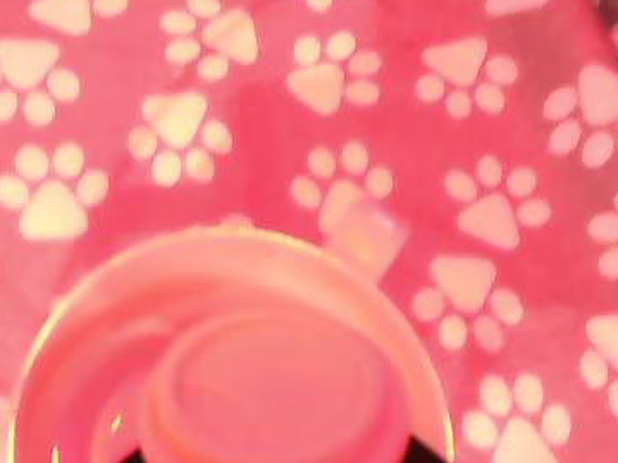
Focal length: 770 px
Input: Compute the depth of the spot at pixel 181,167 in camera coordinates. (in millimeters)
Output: Approximately 241mm.
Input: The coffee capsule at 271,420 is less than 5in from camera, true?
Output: yes
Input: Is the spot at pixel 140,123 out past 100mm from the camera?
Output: yes
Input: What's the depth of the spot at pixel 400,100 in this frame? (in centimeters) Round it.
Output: Depth: 27cm.
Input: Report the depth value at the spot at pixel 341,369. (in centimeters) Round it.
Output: Around 10cm.
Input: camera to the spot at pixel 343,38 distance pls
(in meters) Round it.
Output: Maybe 0.27m.
